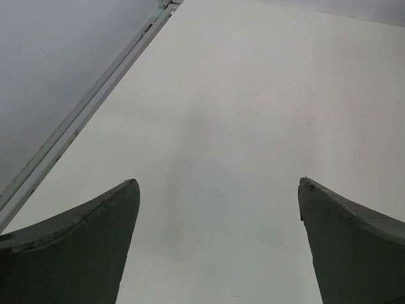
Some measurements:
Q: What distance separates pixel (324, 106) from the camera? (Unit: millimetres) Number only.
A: 314
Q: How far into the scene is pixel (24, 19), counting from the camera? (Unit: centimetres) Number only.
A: 29.1
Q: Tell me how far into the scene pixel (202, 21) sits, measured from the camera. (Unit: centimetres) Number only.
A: 42.6
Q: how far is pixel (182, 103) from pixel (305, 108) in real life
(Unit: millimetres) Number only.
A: 146
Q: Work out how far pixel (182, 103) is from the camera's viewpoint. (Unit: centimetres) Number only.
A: 32.6
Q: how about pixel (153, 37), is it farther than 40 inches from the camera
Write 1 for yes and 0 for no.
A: 0
